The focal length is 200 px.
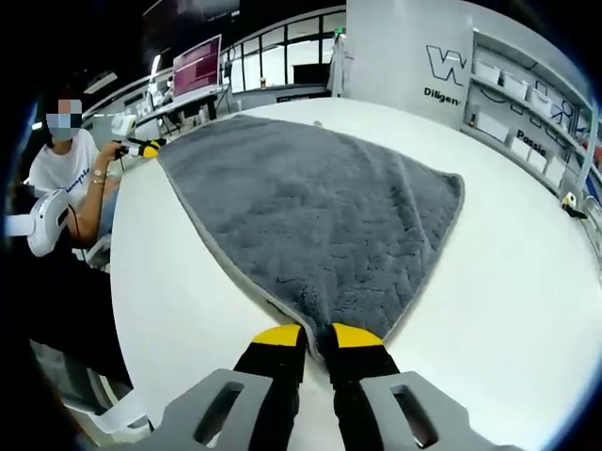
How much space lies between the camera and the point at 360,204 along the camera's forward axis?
0.202 metres

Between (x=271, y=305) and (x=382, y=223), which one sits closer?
(x=271, y=305)

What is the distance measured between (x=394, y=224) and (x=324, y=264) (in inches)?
3.26

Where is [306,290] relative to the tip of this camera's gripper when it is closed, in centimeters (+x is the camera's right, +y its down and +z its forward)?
(-1.5, -1.7, 0.4)

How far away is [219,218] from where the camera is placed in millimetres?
191

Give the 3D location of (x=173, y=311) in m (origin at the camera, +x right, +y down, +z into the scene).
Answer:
(-0.107, 0.060, 0.118)

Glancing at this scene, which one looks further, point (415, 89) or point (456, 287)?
point (415, 89)

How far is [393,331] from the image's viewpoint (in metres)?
0.113

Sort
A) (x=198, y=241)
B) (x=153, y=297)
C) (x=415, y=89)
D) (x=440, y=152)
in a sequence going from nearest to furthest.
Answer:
1. (x=153, y=297)
2. (x=198, y=241)
3. (x=440, y=152)
4. (x=415, y=89)

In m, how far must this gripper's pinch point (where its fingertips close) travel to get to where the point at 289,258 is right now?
0.053

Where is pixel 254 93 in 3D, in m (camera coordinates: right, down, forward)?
(-0.741, -1.824, 2.026)

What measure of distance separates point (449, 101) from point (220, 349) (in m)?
2.796

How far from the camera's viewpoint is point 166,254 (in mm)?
158

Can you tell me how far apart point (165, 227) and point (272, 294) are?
0.525 ft

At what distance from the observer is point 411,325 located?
114 mm

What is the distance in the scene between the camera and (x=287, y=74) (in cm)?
345.5

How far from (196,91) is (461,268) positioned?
3.094ft

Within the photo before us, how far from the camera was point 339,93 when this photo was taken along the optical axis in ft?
7.038

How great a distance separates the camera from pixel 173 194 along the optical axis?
0.236 m

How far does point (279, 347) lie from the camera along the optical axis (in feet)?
0.260

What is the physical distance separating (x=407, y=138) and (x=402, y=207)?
330 millimetres

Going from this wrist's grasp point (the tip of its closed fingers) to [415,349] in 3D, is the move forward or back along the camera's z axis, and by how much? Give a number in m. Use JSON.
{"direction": "back", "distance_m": 0.026}

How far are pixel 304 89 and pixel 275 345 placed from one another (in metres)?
2.735

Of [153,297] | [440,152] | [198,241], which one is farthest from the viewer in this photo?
[440,152]

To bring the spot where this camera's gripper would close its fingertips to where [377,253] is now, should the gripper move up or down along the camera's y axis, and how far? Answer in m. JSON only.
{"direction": "up", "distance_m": 0.040}

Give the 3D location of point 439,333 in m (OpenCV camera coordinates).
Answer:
(0.091, 0.070, 0.107)
